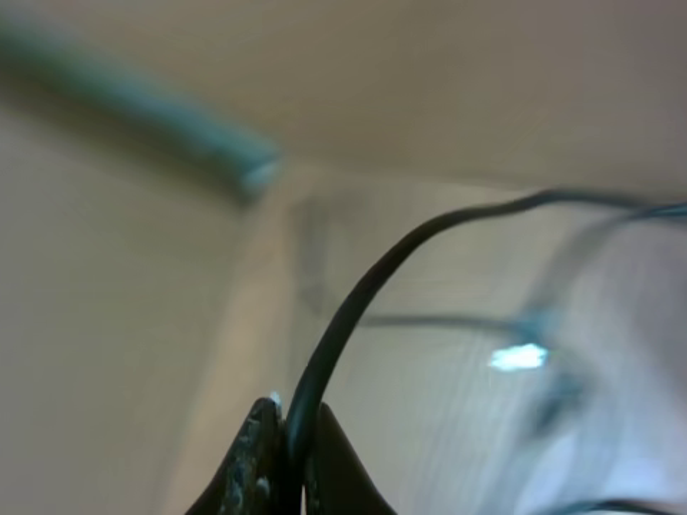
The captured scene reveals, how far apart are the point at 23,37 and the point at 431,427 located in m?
0.389

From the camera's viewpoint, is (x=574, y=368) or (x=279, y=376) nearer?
(x=574, y=368)

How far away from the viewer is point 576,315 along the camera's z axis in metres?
0.299

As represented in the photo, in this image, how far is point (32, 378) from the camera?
13.86 inches

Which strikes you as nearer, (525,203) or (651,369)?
(651,369)

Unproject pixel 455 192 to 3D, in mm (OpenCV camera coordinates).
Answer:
(86, -50, 368)

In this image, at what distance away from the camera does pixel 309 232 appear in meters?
0.450

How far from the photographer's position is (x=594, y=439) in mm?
278

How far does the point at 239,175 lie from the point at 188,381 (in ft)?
0.712

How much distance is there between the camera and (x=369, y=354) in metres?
0.379

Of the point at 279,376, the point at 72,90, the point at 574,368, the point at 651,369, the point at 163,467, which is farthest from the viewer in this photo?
the point at 163,467

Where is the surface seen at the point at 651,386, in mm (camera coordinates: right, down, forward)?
(169, 71, 269)

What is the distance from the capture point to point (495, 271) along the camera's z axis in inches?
13.21

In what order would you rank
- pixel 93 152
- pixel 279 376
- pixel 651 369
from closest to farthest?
pixel 651 369 < pixel 93 152 < pixel 279 376

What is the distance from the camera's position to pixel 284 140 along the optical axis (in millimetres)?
455

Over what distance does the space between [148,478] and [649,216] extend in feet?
1.590

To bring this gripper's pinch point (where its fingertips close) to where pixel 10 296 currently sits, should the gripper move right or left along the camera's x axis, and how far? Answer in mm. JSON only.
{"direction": "left", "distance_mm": 241}

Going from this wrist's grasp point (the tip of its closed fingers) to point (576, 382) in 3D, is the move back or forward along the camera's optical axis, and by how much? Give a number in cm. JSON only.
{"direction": "forward", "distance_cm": 19.6}

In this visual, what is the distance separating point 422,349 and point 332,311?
0.092 m

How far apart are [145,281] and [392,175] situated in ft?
0.786

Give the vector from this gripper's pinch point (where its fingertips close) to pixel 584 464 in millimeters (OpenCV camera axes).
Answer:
(146, 85, 184)

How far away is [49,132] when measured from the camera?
1.052 ft

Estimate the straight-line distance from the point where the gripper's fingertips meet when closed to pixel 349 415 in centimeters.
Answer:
29.7

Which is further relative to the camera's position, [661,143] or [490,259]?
[490,259]

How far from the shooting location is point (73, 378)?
37.7 cm

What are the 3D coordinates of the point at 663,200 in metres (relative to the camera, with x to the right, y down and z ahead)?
(0.186, -0.033, 0.287)
